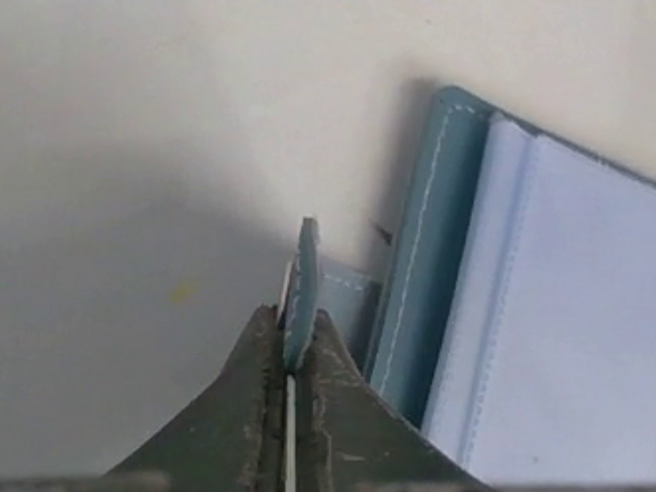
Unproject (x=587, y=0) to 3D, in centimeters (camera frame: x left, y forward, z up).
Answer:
(-6.0, 19.7, 5.7)

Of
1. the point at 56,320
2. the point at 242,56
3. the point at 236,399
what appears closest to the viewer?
the point at 236,399

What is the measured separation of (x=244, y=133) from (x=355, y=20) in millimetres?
35

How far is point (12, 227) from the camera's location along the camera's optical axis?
139 mm

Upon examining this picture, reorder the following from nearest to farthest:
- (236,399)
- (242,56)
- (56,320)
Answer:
(236,399) < (56,320) < (242,56)

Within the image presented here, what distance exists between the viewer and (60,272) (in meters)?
0.14

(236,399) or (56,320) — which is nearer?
(236,399)

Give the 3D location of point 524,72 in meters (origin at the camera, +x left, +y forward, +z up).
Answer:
(-0.043, 0.187, 0.038)

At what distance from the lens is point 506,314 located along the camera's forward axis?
6.66 inches

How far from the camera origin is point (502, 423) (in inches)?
6.51

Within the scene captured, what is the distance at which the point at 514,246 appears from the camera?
172 mm

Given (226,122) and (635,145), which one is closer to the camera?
(226,122)

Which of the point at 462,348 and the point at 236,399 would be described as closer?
the point at 236,399

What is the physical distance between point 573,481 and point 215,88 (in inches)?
4.20

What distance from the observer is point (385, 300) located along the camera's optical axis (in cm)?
16.3

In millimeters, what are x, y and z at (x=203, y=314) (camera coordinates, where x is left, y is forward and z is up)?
(22, 150, -12)

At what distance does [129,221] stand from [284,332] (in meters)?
0.04

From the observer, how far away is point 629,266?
18.3 centimetres

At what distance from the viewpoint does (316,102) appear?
16.5 cm

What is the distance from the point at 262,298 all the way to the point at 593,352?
70mm

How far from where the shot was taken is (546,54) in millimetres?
190

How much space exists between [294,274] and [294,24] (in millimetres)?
50

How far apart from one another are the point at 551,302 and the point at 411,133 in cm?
4.4
